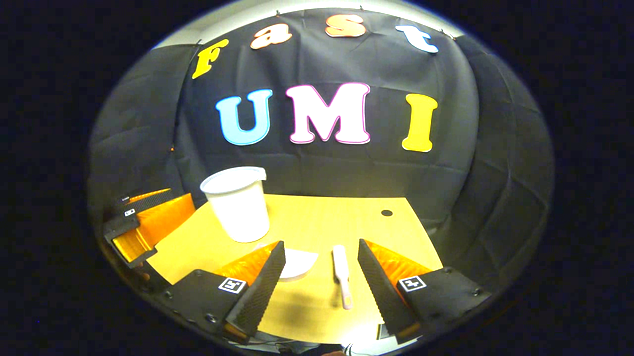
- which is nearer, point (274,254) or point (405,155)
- point (274,254)
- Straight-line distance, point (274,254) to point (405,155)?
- 46.4 cm
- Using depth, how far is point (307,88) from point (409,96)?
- 27.9 cm
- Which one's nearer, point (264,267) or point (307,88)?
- point (264,267)
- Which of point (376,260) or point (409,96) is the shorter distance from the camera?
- point (376,260)
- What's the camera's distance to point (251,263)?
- 8.7 cm
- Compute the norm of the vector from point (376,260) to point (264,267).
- 7.6 cm
